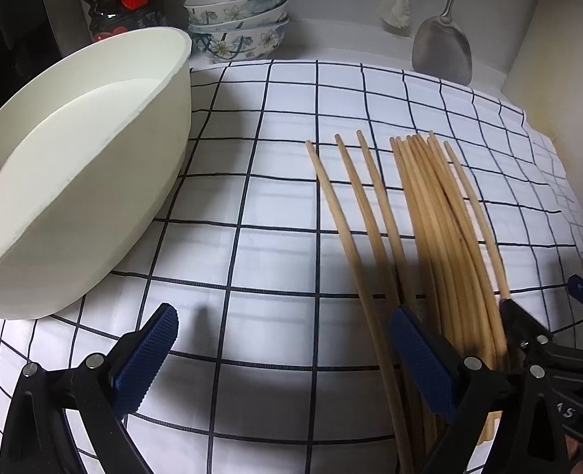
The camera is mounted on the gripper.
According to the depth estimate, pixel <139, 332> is 79 millimeters from the camera.
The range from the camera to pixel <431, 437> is 96 millimeters.
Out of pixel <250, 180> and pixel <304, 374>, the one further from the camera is pixel <250, 180>.
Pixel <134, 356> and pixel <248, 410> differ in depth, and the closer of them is pixel <134, 356>.
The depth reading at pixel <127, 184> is 102 millimeters.
